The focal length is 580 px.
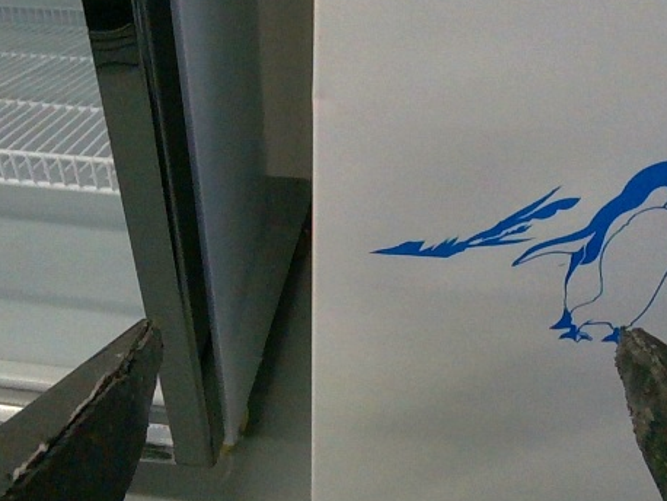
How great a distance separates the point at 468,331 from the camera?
366 millimetres

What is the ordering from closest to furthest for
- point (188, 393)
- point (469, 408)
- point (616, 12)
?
point (616, 12)
point (469, 408)
point (188, 393)

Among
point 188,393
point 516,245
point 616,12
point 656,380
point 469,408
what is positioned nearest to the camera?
point 656,380

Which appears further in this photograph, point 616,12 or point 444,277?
point 444,277

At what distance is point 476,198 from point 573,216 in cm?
5.3

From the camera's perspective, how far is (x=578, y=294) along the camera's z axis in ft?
1.122

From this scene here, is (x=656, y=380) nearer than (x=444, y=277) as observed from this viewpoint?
Yes

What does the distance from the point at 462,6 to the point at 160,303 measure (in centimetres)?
30.2

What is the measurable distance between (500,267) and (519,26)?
0.138 metres

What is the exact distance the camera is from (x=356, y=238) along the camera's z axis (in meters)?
0.337

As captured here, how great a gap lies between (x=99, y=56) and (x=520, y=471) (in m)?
0.397

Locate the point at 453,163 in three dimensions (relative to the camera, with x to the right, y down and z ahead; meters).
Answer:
(0.063, -0.046, 0.303)

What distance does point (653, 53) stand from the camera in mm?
259

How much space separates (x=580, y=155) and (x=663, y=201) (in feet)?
0.175

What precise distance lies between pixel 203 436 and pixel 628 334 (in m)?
0.517

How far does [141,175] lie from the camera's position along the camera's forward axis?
365mm

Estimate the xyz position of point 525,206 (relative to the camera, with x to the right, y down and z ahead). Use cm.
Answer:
(10.4, -2.4, 31.3)

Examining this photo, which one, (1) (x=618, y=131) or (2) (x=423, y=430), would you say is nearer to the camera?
(1) (x=618, y=131)

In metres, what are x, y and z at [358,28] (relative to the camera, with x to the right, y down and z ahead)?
(0.012, -0.103, 0.264)

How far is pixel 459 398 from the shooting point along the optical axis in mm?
399

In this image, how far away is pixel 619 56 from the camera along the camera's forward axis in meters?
0.261

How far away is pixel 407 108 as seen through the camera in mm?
287

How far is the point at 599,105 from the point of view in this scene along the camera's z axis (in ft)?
0.903
